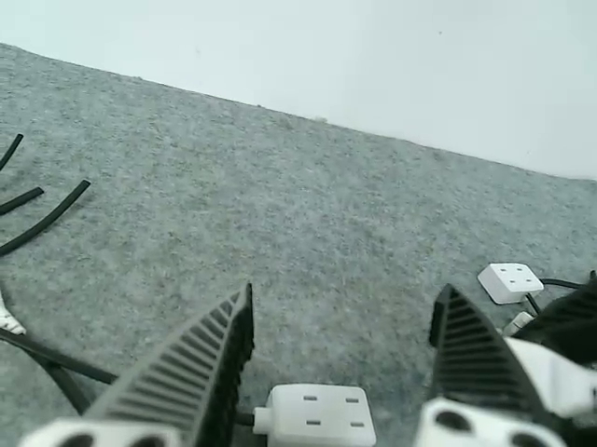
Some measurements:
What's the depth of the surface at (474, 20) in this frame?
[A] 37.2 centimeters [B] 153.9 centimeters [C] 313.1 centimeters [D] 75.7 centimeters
A
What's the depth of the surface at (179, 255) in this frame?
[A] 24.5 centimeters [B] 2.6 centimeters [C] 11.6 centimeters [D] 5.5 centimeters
A
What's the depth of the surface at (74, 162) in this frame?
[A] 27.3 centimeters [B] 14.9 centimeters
A
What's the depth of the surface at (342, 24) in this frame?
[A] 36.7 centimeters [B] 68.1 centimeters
A
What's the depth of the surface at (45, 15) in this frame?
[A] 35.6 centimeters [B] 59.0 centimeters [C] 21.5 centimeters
A
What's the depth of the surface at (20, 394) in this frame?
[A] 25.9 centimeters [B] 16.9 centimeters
B
